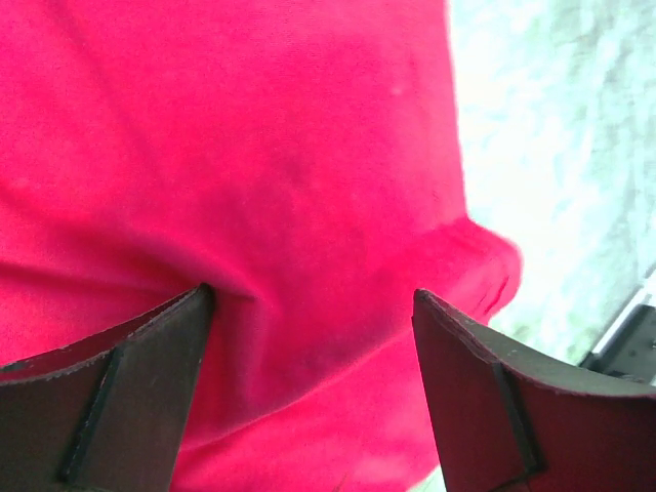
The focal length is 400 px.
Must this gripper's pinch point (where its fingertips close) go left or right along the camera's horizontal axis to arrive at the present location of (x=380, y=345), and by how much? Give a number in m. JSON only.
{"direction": "right", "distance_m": 0.029}

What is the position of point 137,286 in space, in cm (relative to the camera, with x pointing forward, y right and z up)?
(13.7, -6.5, -1.3)

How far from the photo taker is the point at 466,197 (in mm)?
218

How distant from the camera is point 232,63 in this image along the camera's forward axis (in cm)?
14.2

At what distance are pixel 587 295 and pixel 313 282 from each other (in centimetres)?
24.2

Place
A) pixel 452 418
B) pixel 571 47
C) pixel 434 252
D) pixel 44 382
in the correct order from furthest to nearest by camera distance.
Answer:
pixel 571 47
pixel 434 252
pixel 452 418
pixel 44 382

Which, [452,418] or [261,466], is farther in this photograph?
[261,466]

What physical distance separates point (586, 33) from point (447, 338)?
0.26 meters

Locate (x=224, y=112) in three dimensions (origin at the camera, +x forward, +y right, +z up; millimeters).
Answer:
(143, -36, 49)

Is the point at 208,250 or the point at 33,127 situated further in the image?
the point at 208,250

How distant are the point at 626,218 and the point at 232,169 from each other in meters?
0.32

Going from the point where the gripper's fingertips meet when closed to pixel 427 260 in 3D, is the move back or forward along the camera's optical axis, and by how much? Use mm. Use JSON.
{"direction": "forward", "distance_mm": 40}

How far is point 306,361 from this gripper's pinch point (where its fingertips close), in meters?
0.03

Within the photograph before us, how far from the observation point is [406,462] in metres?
0.21

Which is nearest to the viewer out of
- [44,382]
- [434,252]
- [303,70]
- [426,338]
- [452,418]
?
[44,382]

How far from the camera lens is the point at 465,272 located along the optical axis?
194mm

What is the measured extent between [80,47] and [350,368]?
0.15 meters

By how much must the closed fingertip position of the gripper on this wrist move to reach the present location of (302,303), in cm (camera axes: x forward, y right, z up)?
(1.3, -0.4, -0.5)

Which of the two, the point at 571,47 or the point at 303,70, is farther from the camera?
the point at 571,47

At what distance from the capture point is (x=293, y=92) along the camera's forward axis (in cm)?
15.5

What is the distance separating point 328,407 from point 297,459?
2.6 centimetres

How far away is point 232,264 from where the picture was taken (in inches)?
5.87

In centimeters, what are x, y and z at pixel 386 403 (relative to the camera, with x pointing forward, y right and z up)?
(19.1, 2.9, -7.4)

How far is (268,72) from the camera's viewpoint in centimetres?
14.9

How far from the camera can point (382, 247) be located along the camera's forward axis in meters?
0.18

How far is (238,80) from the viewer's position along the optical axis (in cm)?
14.4

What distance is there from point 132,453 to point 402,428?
5.61 inches
